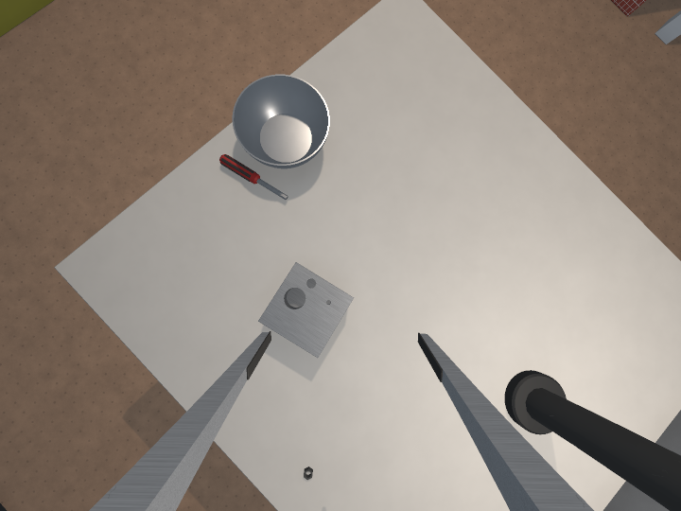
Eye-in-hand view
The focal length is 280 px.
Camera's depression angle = 83°
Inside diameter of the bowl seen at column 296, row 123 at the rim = 0.136 m
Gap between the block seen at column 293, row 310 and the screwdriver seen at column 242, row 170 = 0.104 m
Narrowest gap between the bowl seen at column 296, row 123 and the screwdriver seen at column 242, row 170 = 0.021 m
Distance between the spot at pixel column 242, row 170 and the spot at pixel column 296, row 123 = 0.121 m
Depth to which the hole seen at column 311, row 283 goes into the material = 0.017 m
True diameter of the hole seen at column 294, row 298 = 0.030 m
